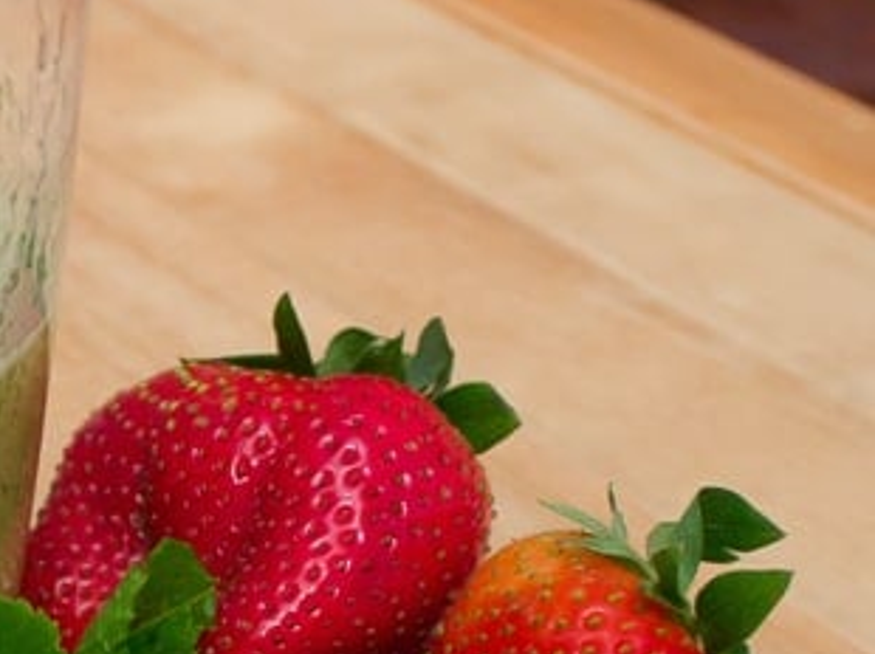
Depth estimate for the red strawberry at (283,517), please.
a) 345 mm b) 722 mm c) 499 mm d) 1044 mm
c
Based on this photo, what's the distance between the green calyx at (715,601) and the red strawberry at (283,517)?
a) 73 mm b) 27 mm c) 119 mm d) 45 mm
d
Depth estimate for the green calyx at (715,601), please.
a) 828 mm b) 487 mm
b
